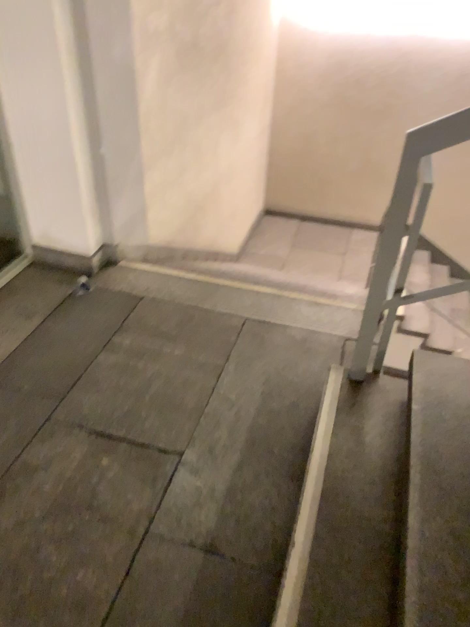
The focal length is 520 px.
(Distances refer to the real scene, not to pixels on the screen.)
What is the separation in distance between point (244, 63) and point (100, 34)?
2.79 meters

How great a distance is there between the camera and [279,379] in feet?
7.27

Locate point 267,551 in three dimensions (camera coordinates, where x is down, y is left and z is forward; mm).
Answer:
(750, -101, 1585)

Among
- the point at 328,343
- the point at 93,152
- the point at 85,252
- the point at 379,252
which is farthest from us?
the point at 85,252

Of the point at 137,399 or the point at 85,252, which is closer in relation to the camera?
the point at 137,399

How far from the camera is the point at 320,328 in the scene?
2488 millimetres

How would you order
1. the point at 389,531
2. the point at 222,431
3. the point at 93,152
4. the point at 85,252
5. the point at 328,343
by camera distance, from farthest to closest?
the point at 85,252
the point at 93,152
the point at 328,343
the point at 222,431
the point at 389,531

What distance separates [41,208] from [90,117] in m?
0.53

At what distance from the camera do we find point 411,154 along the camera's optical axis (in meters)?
1.63

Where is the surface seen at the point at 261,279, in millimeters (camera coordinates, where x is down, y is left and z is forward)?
(-156, -158, 2920)

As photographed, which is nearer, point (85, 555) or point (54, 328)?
point (85, 555)

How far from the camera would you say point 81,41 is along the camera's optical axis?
2316 millimetres

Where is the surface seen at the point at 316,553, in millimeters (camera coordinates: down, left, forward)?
(684, -227, 1432)

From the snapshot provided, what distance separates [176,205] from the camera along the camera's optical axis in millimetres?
4055

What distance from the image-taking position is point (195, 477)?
5.91 ft

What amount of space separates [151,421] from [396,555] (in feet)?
3.27

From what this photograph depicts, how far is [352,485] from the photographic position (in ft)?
5.30

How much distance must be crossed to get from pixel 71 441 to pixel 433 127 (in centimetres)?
161

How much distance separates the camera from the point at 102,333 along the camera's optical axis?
2.44m

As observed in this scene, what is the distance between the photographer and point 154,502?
172 centimetres

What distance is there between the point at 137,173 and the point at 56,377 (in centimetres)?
131

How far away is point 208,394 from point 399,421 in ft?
2.48
